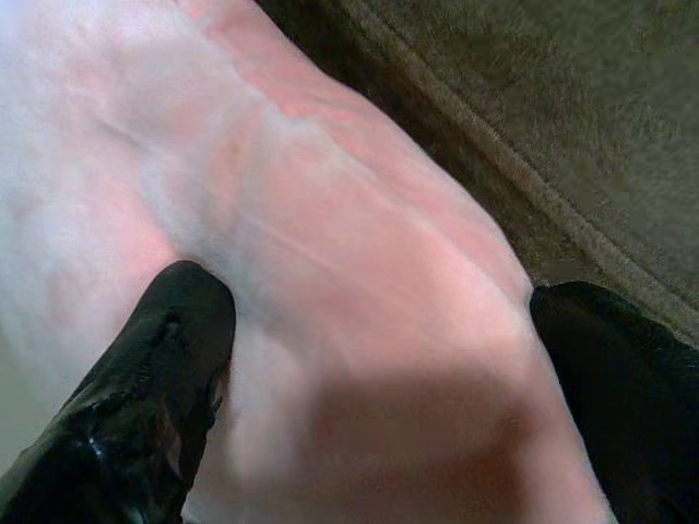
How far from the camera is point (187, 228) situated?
0.309 ft

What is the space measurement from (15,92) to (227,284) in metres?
0.08

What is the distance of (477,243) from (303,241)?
3.0cm

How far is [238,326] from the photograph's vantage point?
91 millimetres

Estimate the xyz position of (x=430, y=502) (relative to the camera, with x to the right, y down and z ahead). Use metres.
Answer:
(0.014, 0.042, 0.077)

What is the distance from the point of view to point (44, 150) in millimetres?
111

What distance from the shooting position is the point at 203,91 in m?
0.09

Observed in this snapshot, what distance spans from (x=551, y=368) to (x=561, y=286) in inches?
0.64

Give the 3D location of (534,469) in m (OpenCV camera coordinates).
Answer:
(0.030, 0.034, 0.072)

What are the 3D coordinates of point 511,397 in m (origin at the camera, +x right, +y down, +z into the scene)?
(0.027, 0.023, 0.074)

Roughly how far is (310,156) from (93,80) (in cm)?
6.2

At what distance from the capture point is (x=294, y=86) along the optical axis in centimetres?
8.1

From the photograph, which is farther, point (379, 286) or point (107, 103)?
point (107, 103)

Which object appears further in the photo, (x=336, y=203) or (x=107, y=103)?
(x=107, y=103)

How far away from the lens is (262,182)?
8.0 cm

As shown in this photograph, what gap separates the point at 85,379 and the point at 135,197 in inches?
1.97

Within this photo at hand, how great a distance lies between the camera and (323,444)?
8.2 cm

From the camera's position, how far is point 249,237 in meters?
0.08

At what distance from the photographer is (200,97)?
0.299 ft

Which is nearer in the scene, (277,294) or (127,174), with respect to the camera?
(277,294)
